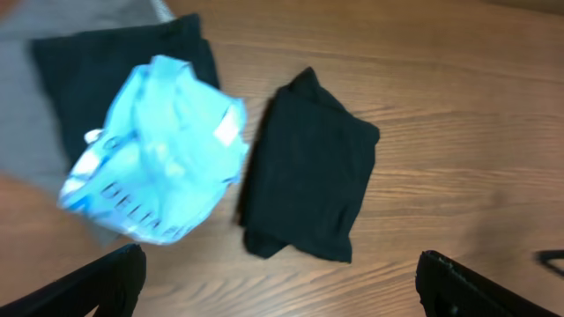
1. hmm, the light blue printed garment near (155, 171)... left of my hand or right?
Hmm, left.
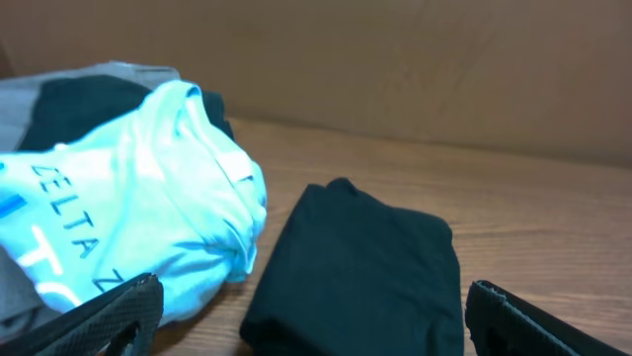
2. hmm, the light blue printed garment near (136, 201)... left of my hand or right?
Hmm, left.
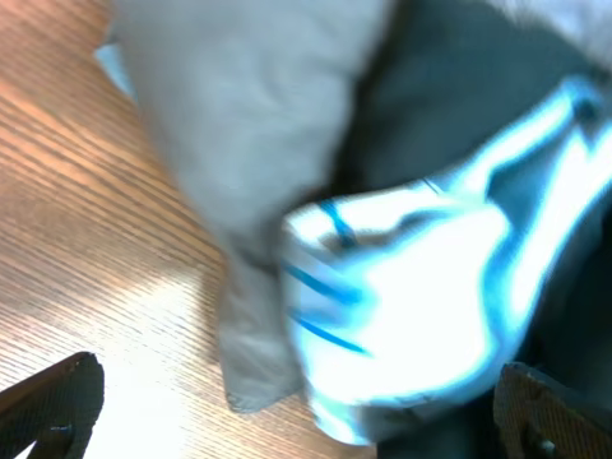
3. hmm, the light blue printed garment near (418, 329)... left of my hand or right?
Hmm, right.
